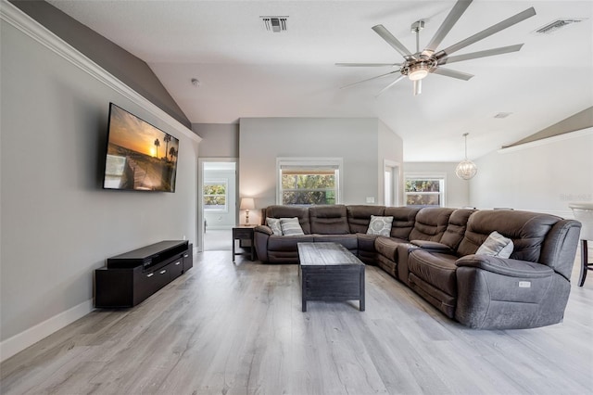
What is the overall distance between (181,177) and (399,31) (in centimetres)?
429

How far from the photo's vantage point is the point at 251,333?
215 cm

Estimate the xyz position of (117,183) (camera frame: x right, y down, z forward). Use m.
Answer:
(-2.04, -0.16, 2.84)

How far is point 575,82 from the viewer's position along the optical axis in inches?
182

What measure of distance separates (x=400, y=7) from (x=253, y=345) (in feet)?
11.5

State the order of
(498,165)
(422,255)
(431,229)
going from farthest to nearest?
(498,165)
(431,229)
(422,255)

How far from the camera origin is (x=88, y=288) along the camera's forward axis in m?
2.59

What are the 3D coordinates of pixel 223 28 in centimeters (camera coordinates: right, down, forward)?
(-85, -198, 293)

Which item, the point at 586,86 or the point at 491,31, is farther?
the point at 586,86

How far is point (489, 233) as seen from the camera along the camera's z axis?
2.86 meters

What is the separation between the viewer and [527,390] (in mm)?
1499

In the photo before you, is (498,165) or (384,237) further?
(498,165)

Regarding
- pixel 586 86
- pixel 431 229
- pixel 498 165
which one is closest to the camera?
pixel 431 229

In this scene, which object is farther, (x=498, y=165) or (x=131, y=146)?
(x=498, y=165)

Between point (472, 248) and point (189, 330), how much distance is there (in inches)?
126

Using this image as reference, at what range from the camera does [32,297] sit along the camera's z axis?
80.0 inches

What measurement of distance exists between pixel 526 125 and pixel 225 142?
7.47 m

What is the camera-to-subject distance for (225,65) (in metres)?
3.97

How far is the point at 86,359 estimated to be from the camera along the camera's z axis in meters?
1.80

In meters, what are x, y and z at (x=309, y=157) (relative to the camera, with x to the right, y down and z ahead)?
(0.30, -0.91, 5.67)

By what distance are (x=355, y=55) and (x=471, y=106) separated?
3.36 m

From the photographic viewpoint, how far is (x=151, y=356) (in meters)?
1.83

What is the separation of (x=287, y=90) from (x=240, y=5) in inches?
85.2
